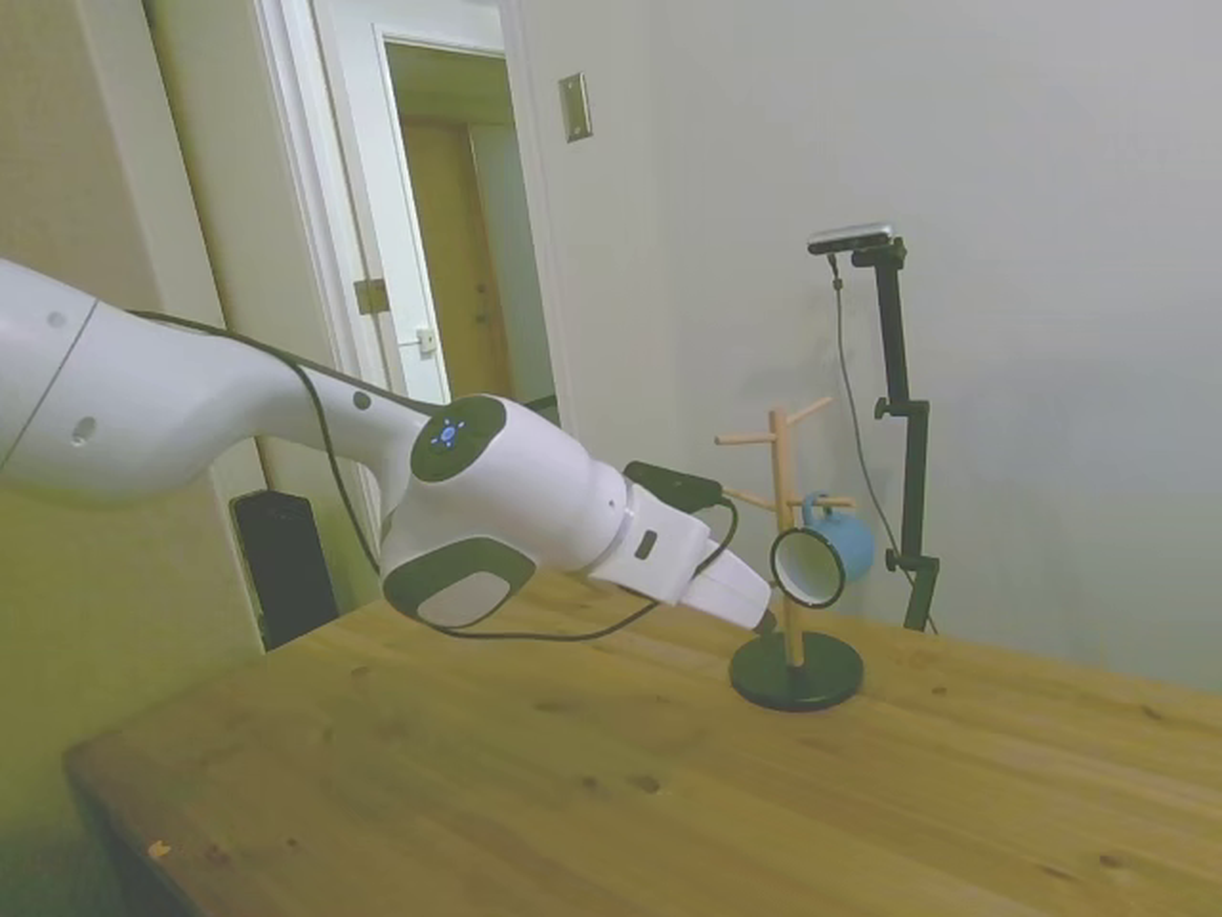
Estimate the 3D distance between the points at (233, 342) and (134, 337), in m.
0.080
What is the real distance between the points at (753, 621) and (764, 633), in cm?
10.6
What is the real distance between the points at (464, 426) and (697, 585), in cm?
19.4
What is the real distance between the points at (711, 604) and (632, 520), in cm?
8.0
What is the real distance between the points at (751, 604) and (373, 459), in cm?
30.8
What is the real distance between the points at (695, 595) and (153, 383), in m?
0.350
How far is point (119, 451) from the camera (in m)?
0.378
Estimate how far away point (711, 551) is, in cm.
52.2
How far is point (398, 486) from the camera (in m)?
0.544
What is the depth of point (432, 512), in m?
0.475
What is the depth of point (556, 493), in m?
0.479
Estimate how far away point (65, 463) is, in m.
0.369
